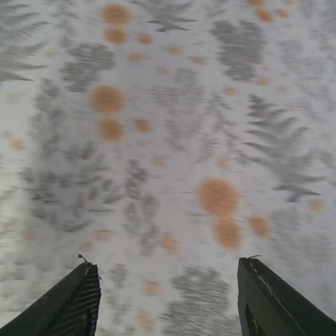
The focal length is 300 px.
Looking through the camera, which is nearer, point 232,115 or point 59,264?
point 59,264

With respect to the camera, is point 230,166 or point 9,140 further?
point 230,166

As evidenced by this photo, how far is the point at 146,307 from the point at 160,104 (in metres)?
0.228

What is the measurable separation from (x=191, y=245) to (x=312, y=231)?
0.145m

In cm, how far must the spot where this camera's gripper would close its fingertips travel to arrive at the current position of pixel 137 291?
20.2

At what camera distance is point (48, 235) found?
0.281 m

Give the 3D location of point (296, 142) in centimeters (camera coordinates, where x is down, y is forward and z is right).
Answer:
(-3.3, 39.2, 16.8)

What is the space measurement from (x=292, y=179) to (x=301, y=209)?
38 millimetres

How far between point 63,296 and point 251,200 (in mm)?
298

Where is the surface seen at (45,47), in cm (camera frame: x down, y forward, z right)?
(-14.9, 37.0, -15.2)

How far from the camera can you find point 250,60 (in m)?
0.436

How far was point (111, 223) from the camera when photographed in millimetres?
298

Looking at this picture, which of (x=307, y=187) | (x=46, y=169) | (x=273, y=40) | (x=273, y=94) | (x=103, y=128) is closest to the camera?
(x=46, y=169)

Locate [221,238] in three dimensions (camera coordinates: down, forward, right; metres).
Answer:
(0.075, 0.316, 0.056)

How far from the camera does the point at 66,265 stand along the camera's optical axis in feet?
0.900

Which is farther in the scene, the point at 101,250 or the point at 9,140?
the point at 9,140

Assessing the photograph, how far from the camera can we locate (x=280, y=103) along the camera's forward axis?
414 millimetres

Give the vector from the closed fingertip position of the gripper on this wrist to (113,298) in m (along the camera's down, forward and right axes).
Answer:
(0.084, 0.176, -0.051)

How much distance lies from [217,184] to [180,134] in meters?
0.074

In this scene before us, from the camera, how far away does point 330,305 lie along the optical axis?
1.018 ft

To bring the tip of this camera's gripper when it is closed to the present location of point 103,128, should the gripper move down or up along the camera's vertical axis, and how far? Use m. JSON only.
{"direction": "up", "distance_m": 0.079}

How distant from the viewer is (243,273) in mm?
93

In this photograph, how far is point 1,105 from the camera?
0.327m

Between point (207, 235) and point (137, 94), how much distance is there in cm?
18.7

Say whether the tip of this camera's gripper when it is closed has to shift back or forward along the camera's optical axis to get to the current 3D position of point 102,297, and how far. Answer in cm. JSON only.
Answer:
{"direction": "forward", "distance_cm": 17.5}

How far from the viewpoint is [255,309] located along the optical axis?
8.0 cm

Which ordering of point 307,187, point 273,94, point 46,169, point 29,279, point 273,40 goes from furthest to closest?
point 273,40, point 273,94, point 307,187, point 46,169, point 29,279
